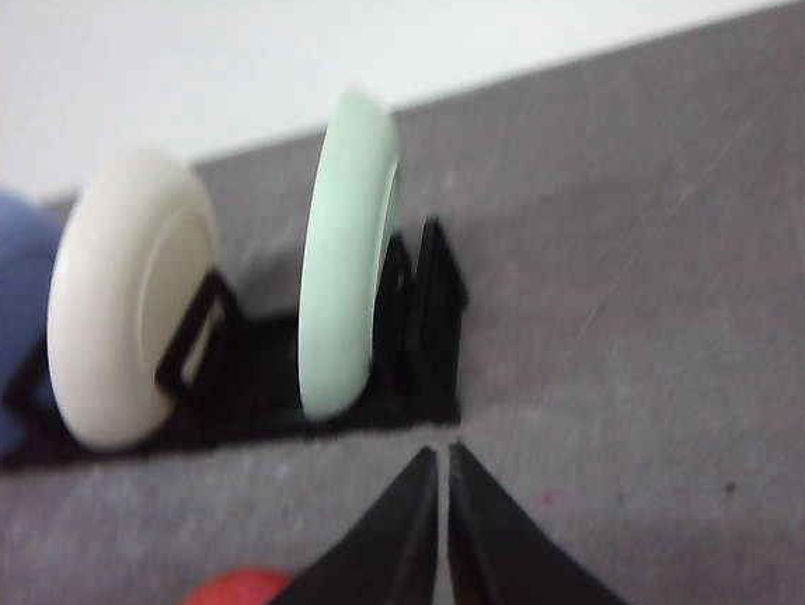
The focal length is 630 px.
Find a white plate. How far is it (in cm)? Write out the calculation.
Pixel: (138, 250)
Edges: (80, 441), (167, 158)
Size in the image = √((167 - 80)² + (441 - 158)²) = 296 px
Physical size ≈ 17.5 cm
Depth = focal length · physical size / size in the image = 630 · 17.5 / 296 = 37.2 cm
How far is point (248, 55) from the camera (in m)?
0.736
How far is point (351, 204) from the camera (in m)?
0.289
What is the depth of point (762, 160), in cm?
47.8
